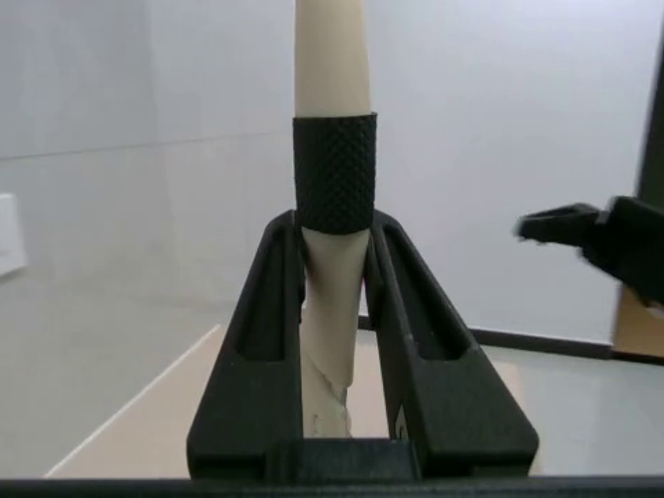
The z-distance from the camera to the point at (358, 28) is 9.0 centimetres.
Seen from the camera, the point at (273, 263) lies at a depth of 9.8 centimetres.
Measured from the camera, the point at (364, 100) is 9.3 centimetres away.
